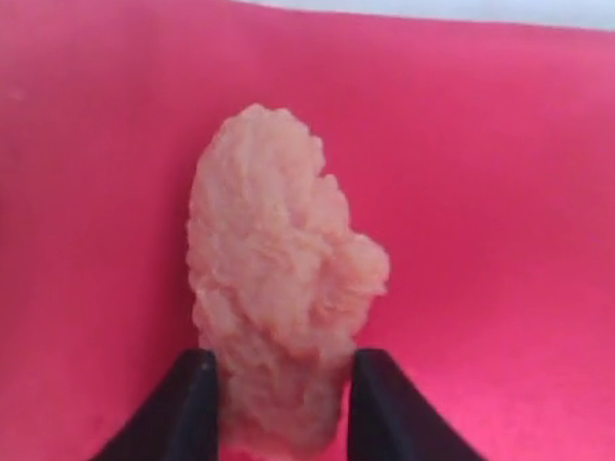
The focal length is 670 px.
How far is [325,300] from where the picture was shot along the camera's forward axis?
0.120 m

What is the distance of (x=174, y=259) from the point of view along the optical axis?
14.3cm

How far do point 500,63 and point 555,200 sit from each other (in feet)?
0.117

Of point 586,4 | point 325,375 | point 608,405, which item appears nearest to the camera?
point 325,375

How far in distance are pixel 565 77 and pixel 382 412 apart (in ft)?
0.352

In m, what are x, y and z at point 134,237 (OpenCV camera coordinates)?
(-0.037, 0.001, 0.143)

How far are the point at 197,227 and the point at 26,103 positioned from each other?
0.181 ft

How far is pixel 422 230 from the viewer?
0.152 metres

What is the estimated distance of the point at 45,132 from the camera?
0.486 feet

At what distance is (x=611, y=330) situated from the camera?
15.0 centimetres

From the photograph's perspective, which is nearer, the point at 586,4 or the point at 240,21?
the point at 240,21

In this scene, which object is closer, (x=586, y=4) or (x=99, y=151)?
(x=99, y=151)

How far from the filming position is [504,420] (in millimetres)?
142

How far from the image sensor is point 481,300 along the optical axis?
15.0 cm

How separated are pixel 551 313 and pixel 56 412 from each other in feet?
0.343

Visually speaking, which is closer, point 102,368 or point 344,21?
point 102,368

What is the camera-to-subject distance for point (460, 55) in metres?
0.165

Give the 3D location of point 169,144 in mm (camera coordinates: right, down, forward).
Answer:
(-31, -19, 151)

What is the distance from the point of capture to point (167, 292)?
14.1 centimetres

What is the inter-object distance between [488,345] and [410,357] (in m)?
0.017

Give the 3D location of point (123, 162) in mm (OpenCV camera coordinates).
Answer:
(-41, -15, 148)

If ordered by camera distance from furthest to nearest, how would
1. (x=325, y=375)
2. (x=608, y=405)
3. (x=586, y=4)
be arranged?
(x=586, y=4)
(x=608, y=405)
(x=325, y=375)

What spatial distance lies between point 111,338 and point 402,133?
7.9 cm
